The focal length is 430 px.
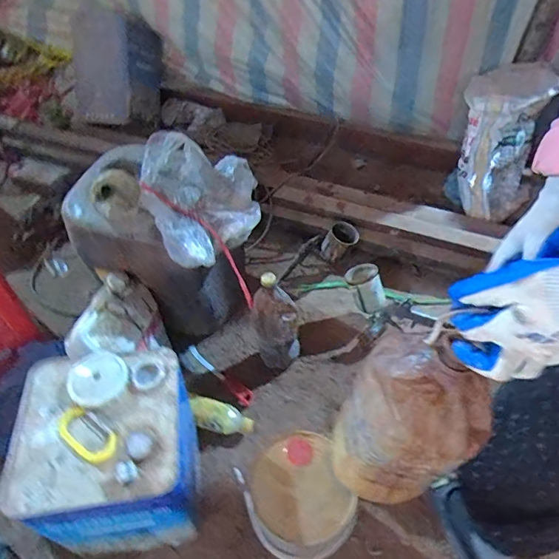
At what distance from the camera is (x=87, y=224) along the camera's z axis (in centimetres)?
83.3

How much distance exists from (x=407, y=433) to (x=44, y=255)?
1193 millimetres

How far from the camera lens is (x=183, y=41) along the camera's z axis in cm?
137.4

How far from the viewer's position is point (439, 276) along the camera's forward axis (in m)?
1.186

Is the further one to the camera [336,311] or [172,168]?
[336,311]

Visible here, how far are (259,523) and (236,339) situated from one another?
48.7 centimetres

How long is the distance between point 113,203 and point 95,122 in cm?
91.0

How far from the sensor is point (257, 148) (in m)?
1.518

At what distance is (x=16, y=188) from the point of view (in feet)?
4.728

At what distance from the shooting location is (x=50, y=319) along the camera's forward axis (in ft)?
3.812

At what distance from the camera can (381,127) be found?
127.5 centimetres

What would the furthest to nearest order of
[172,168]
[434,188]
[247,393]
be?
[434,188] → [247,393] → [172,168]

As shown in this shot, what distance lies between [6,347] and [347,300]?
0.854 m

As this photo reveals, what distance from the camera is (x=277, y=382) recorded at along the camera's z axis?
1.026 metres

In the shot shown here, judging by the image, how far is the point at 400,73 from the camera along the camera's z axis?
1197mm

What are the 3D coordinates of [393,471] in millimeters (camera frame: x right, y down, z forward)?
(148, 249, 553)

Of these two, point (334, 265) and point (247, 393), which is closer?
point (247, 393)

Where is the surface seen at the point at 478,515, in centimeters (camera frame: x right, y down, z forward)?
(31.6, 37.5, 67.8)

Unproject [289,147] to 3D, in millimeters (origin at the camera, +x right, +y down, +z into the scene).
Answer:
(35, -465, 1502)

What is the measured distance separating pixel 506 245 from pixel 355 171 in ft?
3.622

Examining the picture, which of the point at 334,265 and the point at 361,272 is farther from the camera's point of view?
the point at 334,265

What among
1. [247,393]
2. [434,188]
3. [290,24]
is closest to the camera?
[247,393]

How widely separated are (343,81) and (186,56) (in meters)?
0.545
